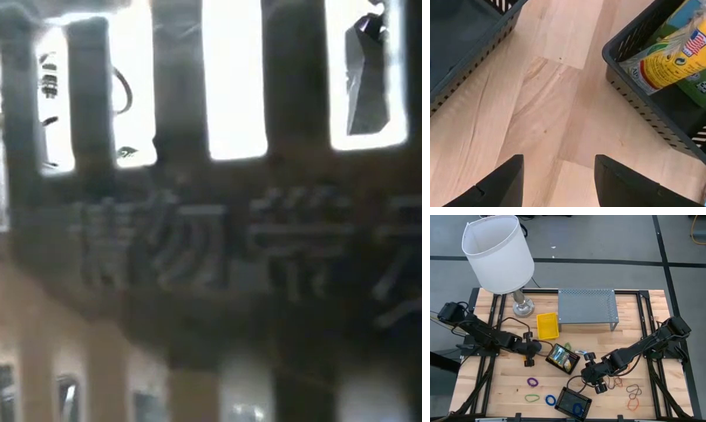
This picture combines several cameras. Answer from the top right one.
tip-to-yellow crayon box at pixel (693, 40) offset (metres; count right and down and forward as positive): [0.071, -0.051, 0.039]
